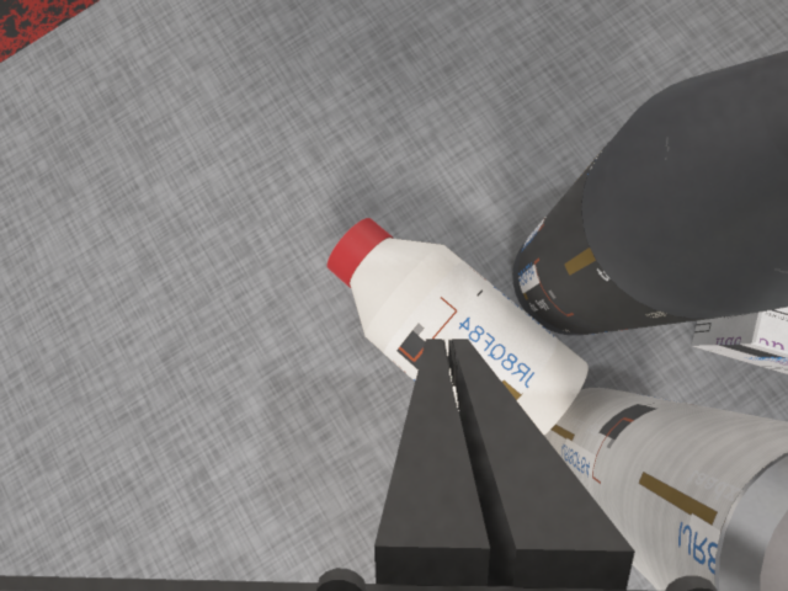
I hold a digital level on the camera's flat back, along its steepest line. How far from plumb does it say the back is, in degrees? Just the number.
81
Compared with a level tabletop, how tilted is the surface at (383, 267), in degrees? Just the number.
32
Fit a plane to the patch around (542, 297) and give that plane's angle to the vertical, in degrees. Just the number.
0
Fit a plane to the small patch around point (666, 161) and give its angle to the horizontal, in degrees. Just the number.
65
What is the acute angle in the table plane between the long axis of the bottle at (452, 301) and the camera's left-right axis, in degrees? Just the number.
41
